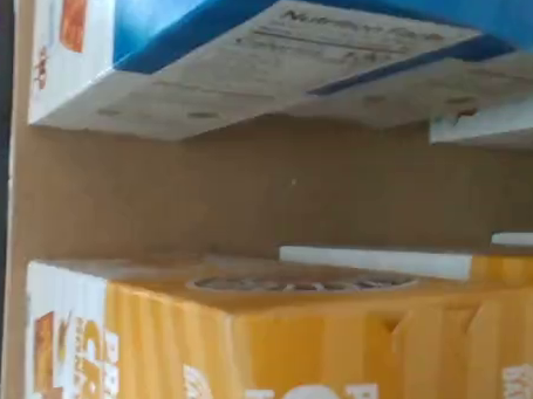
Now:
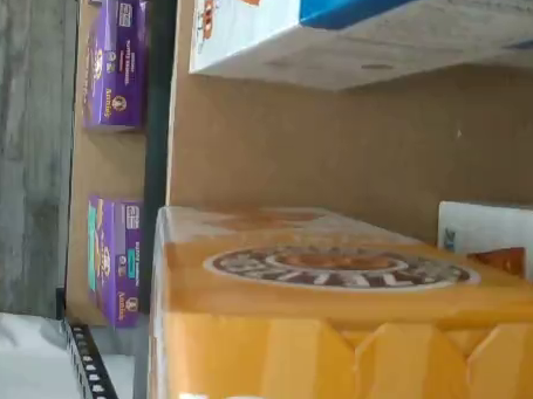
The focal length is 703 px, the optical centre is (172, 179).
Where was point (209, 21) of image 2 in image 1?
[43, 72]
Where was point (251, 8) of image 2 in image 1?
[76, 56]
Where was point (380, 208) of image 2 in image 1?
[224, 254]
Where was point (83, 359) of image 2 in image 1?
out of view
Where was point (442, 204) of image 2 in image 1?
[282, 248]
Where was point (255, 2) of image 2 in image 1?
[79, 50]
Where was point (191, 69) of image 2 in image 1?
[30, 120]
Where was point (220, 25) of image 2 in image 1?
[52, 74]
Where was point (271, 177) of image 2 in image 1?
[116, 227]
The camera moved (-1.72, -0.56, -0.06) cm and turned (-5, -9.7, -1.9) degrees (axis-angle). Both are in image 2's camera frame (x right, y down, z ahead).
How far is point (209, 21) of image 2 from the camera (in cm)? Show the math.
In image 1: (43, 72)
Lens distortion: small
Corrected for the turn = (43, 72) rotated by (5, 9.7, 1.9) degrees = (167, 8)
Shift in x = 167 − 209 = -42 px
Pixels from centre = 167 − 172 = -5 px
Depth = (focal length × move right − pixels from centre × move ahead) ÷ shift = (703 × (-1.72) − (-5) × (-0.06)) ÷ (-42) = (-1209.16 − 0.3) ÷ (-42) = -1209.46 ÷ (-42) = 28.8 cm
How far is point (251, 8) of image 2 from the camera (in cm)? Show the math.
In image 1: (76, 56)
Lens distortion: small
Corrected for the turn = (76, 56) rotated by (5, 9.7, 1.9) degrees = (200, -8)
Shift in x = 200 − 251 = -51 px
Pixels from centre = 200 − 172 = 28 px
Depth = (focal length × move right − pixels from centre × move ahead) ÷ shift = (703 × (-1.72) − 28 × (-0.06)) ÷ (-51) = (-1209.16 − (-1.68)) ÷ (-51) = -1207.48 ÷ (-51) = 23.7 cm
